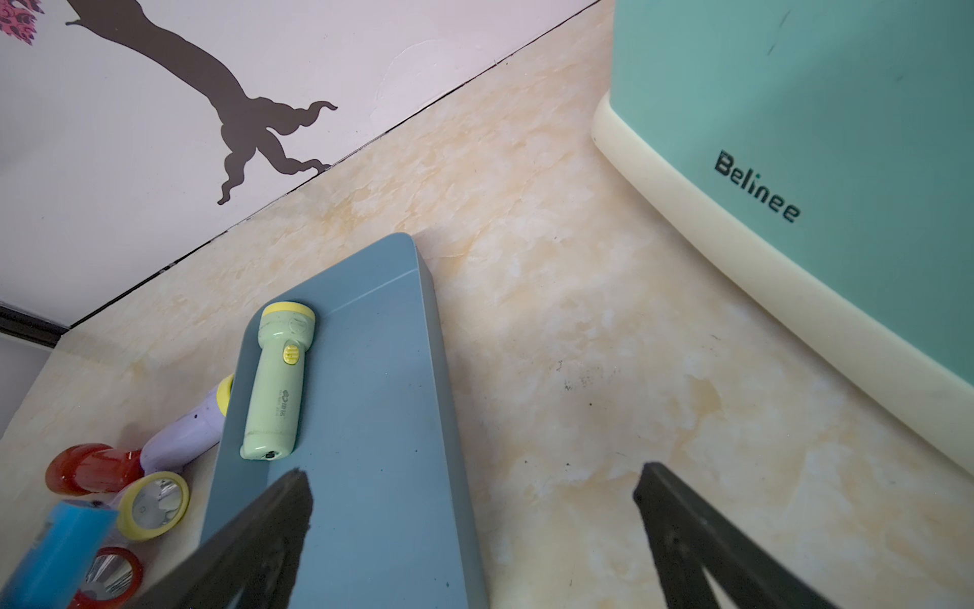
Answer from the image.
- Tell me if the pale green flashlight would slide into a 0.024 metres opening without touching the sides. (yes/no)
- no
